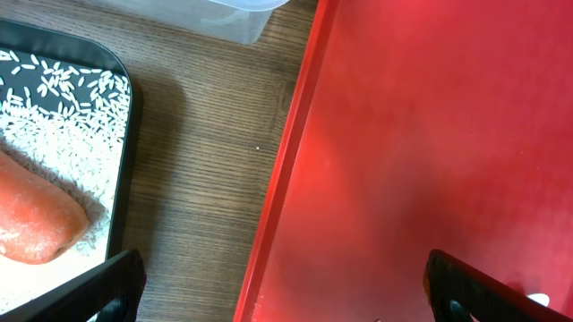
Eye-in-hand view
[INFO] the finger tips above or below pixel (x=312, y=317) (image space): above
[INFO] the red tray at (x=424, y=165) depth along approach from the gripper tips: 122 mm
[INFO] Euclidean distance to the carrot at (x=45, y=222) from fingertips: 134 mm
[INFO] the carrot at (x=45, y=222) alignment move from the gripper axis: left: 123 mm, down: 21 mm
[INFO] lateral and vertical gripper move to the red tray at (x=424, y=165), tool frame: right: 104 mm, down: 26 mm
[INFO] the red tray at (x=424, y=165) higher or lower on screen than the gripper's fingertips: higher
